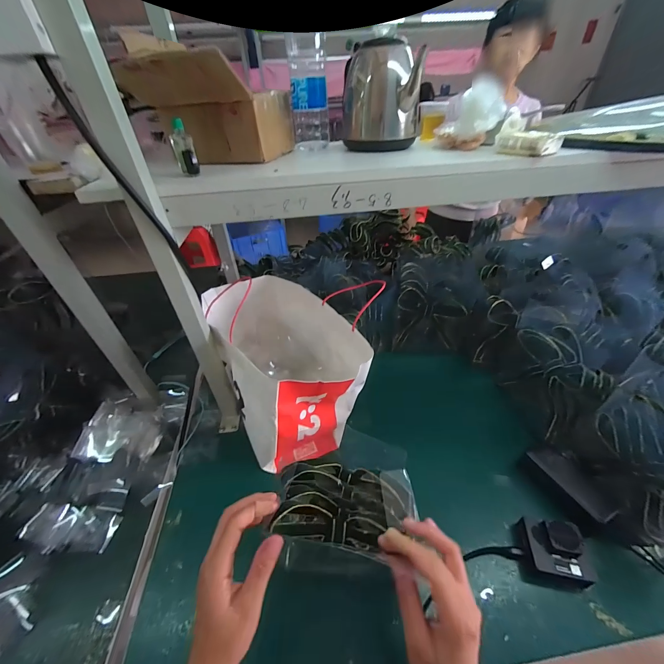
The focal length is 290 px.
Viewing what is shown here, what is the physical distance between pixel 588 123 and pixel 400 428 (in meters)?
0.894

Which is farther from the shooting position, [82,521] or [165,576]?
[82,521]

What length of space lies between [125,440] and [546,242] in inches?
56.56

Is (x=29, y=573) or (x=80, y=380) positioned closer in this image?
(x=29, y=573)

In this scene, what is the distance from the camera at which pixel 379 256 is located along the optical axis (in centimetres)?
98.0

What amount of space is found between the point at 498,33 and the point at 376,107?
1.016m

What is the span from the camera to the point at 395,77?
18.64 inches

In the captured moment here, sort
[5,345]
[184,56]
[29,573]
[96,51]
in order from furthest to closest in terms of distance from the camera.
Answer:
[5,345] → [29,573] → [184,56] → [96,51]

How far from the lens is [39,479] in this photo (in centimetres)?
55.7

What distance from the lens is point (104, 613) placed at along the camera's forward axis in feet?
1.414

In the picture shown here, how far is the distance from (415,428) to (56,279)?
85.6 cm

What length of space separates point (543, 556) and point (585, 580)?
0.048 meters

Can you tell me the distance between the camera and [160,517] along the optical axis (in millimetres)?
522

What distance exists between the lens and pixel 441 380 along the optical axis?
81.2 centimetres

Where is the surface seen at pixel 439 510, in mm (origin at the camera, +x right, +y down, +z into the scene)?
(282, 468, 769)

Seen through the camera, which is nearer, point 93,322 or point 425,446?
point 93,322

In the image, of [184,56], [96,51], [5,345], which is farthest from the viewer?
[5,345]

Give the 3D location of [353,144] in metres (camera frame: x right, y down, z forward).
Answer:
(0.041, -0.356, 0.557)

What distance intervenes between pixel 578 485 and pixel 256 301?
0.712 m

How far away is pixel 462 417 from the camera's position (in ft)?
2.565

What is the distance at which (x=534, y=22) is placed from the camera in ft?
3.355

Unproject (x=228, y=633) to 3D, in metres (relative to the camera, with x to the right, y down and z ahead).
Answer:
(-0.095, 0.278, 0.271)

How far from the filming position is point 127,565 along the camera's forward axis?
47.0 centimetres
